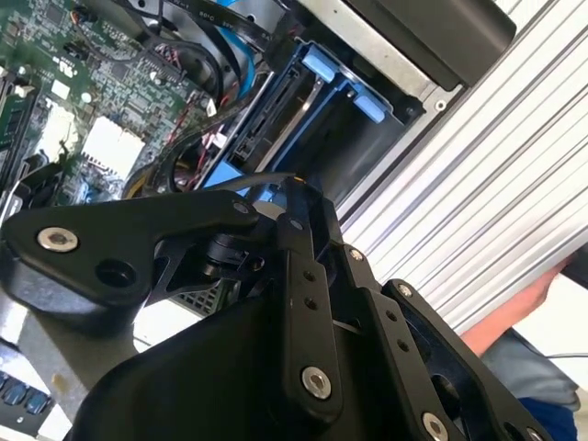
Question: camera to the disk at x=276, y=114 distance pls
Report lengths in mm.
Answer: Roughly 187 millimeters.

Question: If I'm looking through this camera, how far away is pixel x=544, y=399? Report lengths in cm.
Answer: Roughly 72.7 centimeters.

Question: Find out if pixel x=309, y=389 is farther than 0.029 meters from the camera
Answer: Yep.

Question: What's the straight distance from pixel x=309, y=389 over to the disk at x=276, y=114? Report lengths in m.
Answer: Roughly 0.149 meters.

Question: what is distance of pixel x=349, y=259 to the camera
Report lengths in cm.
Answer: Roughly 12.4 centimeters.

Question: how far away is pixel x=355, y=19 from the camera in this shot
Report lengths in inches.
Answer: Roughly 5.9 inches.

